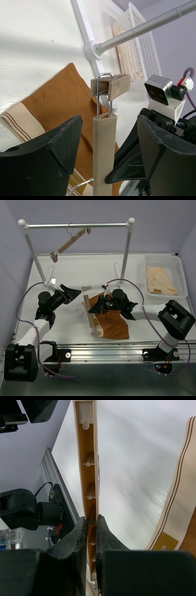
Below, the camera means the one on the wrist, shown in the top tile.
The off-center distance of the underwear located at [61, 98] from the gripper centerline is 0.107 m to the left.
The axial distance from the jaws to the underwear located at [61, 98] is 0.132 m.
